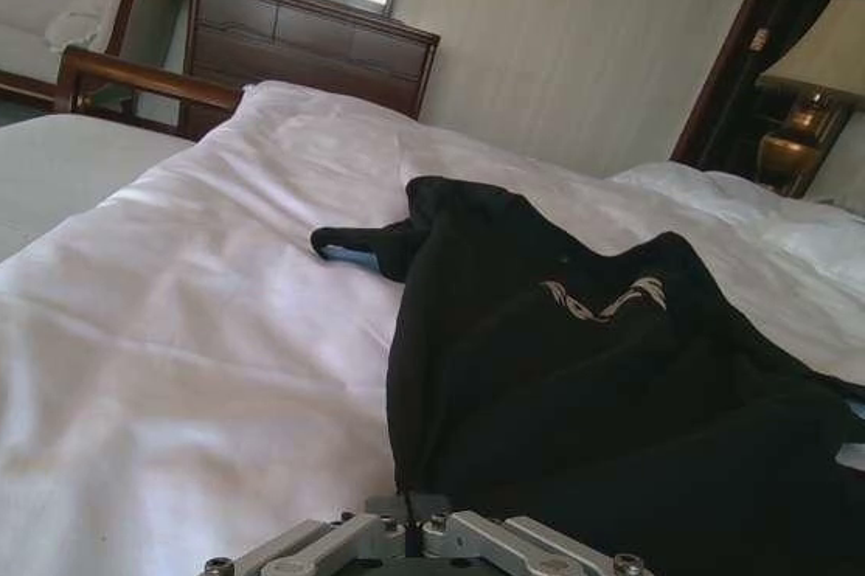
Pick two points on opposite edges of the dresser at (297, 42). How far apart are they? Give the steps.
Actual span ≈ 112.3 cm
Edges: (190, 25), (431, 65)
Span in pixels = sqrt((431 - 190)^2 + (65 - 25)^2) = 244 px
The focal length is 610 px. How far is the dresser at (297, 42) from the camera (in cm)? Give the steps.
Distance = focal length * actual span / span in pixels = 610 * 112.3 / 244 = 280.8 cm
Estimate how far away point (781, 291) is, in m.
0.86
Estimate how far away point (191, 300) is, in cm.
38.2
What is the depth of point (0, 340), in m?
0.29
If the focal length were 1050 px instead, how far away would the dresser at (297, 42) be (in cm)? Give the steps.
Distance = focal length * actual span / span in pixels = 1050 * 112.3 / 244 = 483.3 cm
